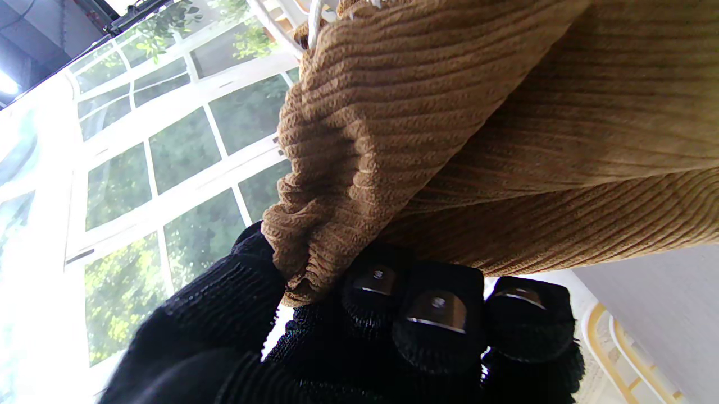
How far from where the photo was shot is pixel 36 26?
8.676 feet

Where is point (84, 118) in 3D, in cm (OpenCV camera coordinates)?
(-74.9, -27.1, 85.4)

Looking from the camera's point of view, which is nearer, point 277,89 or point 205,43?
point 277,89

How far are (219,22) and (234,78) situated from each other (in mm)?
281

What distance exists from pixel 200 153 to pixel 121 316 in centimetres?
35.7

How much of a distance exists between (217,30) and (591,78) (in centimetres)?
105.8

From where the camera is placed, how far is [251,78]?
0.774 meters

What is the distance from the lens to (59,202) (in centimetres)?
72.2

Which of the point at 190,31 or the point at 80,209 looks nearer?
the point at 80,209

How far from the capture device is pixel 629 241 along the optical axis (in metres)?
0.115

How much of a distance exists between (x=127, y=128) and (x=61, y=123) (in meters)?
0.265

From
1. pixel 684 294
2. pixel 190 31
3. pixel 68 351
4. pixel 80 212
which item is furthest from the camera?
pixel 190 31

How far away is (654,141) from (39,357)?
851 millimetres

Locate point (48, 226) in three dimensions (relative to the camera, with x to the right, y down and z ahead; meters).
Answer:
(-0.695, 0.026, 0.695)

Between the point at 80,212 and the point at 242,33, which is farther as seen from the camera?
the point at 242,33

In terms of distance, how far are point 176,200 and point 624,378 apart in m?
0.810

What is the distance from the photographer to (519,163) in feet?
0.319

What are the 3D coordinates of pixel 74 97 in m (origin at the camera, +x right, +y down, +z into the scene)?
(-0.832, -0.352, 0.911)

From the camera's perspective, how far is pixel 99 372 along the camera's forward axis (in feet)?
1.645

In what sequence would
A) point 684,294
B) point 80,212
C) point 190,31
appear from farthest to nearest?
point 190,31 > point 80,212 > point 684,294

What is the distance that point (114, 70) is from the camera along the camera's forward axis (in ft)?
3.049

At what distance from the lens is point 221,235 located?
57.1 cm

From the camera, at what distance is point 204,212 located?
60.5 cm
